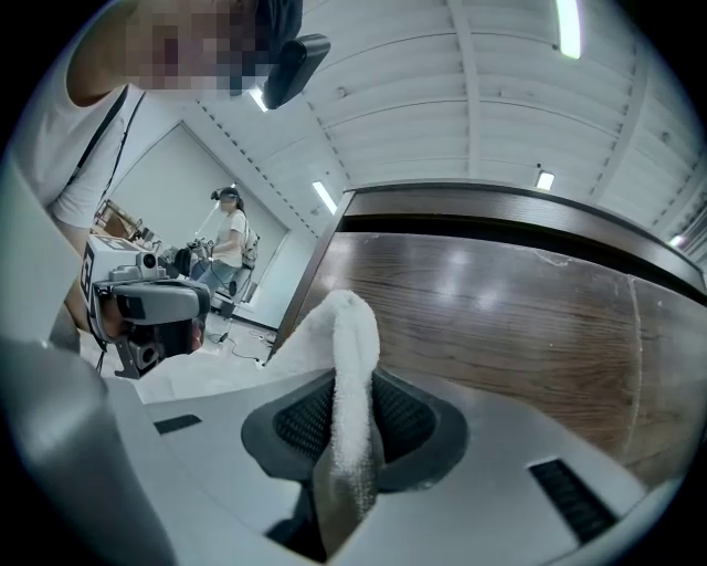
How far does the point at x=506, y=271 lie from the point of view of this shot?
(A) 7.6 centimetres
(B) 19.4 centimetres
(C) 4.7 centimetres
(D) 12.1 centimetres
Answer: D
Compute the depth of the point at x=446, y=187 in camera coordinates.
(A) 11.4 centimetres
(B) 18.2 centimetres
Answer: B
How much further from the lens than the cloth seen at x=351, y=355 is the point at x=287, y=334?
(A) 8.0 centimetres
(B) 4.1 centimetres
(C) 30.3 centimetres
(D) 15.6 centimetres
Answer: A
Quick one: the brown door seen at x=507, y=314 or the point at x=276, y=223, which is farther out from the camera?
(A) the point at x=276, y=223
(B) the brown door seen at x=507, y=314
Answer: A
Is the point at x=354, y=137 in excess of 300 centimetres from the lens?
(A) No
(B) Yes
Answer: A
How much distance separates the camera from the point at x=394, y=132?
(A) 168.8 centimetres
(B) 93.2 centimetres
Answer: A
